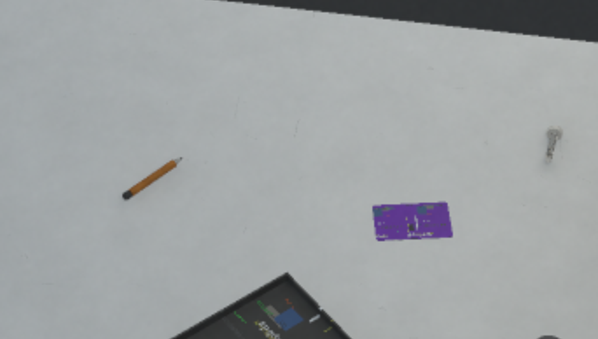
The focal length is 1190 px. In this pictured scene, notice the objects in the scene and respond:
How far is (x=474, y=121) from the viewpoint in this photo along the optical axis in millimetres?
1457

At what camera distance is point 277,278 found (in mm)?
1270

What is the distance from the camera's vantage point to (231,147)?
1.433 meters

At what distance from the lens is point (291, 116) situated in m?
1.471

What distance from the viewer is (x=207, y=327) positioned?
1238mm

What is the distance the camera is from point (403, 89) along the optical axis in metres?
1.501

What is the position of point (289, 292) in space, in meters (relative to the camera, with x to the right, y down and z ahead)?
(-0.010, 0.131, 1.269)

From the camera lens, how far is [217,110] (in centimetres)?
148.1

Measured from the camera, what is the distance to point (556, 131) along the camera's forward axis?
4.654 feet

